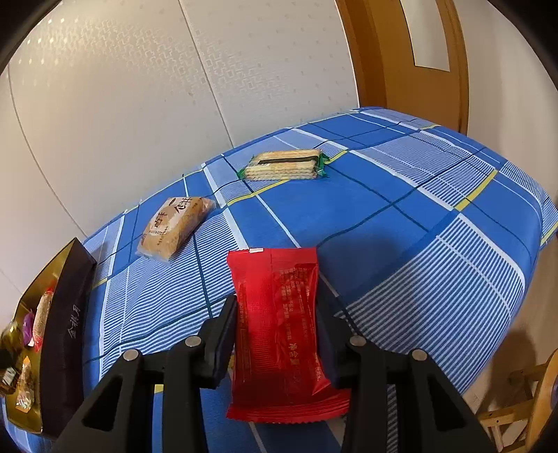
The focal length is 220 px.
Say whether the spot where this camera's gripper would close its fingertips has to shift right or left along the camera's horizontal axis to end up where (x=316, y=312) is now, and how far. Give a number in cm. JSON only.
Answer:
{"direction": "right", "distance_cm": 2.0}

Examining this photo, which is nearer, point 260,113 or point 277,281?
point 277,281

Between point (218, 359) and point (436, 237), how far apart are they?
0.167 metres

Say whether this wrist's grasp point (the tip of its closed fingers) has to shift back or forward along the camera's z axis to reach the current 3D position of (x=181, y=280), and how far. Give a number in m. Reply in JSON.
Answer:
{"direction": "forward", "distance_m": 0.042}

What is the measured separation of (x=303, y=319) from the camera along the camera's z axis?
104 mm

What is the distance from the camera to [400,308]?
0.357ft

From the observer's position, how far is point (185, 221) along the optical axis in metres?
0.202

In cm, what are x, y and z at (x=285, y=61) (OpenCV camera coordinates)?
(2.3, -37.9, 33.2)

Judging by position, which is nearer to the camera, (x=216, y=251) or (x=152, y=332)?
(x=152, y=332)

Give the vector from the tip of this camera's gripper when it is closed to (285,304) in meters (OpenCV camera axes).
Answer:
(0.005, -0.004, -0.019)

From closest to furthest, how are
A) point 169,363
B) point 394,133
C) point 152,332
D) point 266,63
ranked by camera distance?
point 169,363, point 152,332, point 394,133, point 266,63

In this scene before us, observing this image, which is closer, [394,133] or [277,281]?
[277,281]

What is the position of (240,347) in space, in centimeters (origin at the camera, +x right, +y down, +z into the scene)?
(-1.7, 5.4, 10.0)

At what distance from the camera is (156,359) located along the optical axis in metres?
0.068

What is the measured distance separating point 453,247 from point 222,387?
18.6cm

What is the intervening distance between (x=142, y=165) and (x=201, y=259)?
299mm

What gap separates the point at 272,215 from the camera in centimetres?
20.0

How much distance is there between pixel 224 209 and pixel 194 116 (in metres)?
0.250

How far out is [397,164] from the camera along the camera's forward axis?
8.28 inches

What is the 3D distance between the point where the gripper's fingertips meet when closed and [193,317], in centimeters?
6.4

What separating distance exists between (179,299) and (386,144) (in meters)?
0.313

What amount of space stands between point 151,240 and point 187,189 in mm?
123

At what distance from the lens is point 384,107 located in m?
0.492

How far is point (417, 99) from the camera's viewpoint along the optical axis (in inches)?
15.82

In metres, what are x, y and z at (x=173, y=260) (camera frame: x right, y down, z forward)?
(-0.099, 0.018, 0.193)

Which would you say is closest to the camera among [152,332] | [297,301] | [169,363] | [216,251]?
[169,363]

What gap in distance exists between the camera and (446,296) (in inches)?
3.99
